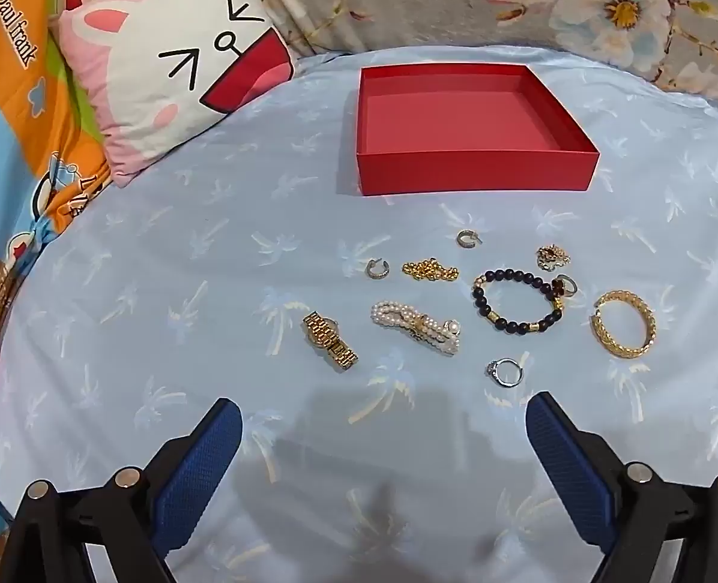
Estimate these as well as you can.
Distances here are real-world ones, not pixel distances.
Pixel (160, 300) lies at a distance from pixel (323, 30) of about five hundred sixty millimetres.
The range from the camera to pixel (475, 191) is three hundred thirty-nine millimetres.
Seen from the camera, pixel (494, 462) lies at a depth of one hundred ninety-four millimetres.
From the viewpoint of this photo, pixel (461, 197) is three hundred thirty-six millimetres away.
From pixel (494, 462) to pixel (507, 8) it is six hundred thirty-seven millimetres.
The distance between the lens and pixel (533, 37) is four hundred seventy millimetres.
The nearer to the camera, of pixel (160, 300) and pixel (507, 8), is pixel (160, 300).
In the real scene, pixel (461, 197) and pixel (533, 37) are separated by four hundred nineteen millimetres, point to point.
